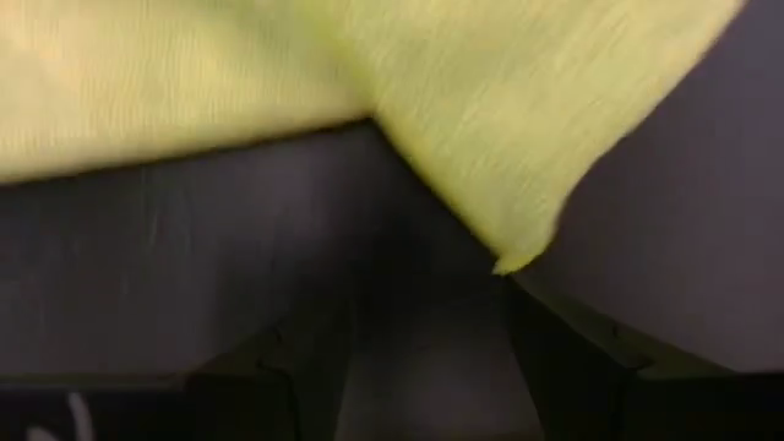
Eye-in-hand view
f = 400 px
> how far ahead of the gripper tips is the green towel at (505,86) along its axis
Report lengths in cm.
2.2
> Given the wrist camera frame, should the end effector be moved up or down to point directly at the green towel at (505,86)?
up
> Must the end effector translate rightward to align with the green towel at (505,86)?
yes
